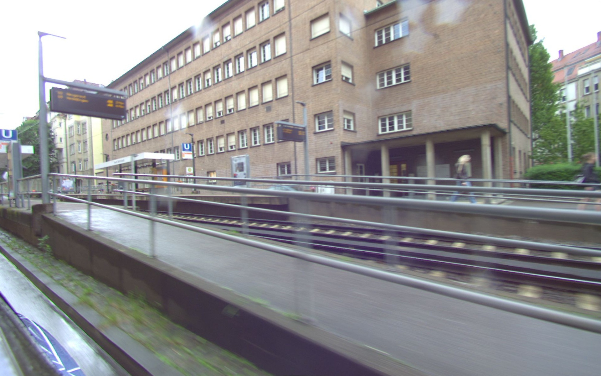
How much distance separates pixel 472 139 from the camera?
19997mm

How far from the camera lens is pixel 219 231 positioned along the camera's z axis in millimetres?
10813

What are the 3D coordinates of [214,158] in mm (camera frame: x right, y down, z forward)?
(-8032, -2720, 31022)

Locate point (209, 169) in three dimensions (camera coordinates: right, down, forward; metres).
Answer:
(-8.74, -1.71, 31.65)

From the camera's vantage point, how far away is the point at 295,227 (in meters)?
11.6

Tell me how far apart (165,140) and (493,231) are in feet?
121

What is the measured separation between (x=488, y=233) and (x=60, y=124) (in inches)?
3282

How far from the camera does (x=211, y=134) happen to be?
3134 centimetres

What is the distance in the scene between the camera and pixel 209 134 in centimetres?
3157

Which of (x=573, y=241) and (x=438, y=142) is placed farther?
(x=438, y=142)

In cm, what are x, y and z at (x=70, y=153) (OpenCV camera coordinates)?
(-4431, -634, 6152)

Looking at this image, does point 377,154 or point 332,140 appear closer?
point 332,140

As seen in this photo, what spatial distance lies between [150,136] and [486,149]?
38319 millimetres

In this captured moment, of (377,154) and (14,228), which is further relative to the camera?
(377,154)

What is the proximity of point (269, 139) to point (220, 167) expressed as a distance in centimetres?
674

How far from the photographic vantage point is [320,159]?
74.8 feet

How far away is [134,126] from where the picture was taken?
43.5 meters

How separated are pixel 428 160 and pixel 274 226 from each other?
14.4m

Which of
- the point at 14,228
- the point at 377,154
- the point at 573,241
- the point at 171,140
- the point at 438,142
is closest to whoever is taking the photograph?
the point at 573,241

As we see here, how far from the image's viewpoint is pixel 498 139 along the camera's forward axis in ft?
61.8

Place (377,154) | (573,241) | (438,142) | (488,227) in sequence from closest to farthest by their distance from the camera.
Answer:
(573,241) < (488,227) < (438,142) < (377,154)

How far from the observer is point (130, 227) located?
18.7 feet

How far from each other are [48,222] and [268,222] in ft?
24.1
